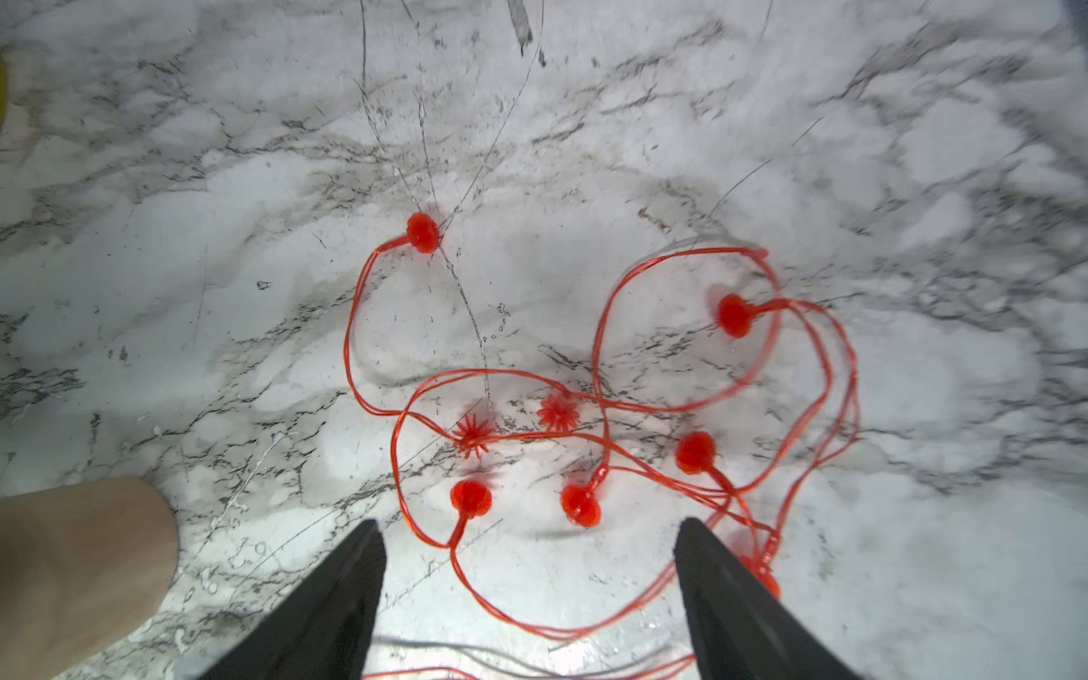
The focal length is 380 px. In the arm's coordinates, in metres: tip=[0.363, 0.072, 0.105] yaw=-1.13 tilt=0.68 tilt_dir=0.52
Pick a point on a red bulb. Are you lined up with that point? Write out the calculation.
Red bulb: at (425, 237)
Spot straight below the gripper: (544, 484)
Error right in the picture ≈ -0.063 m
Error up in the picture ≈ 0.116 m
Picture right, in the arm's axes = (cos(yaw), sin(yaw)) = (cos(-1.13), sin(-1.13)) = (0.427, -0.904)
Picture up, in the arm's axes = (-sin(yaw), cos(yaw)) = (0.904, 0.427)
Move = error right × picture right + error up × picture up = -0.063 × (0.427, -0.904) + 0.116 × (0.904, 0.427) = (0.078, 0.106) m
New position = tip + move = (0.363, 0.072) + (0.078, 0.106) = (0.441, 0.178) m
Length of the move = √(0.078² + 0.106²) = 0.132 m
Lined up (within 0.02 m)? 0.132 ≥ 0.02, so no
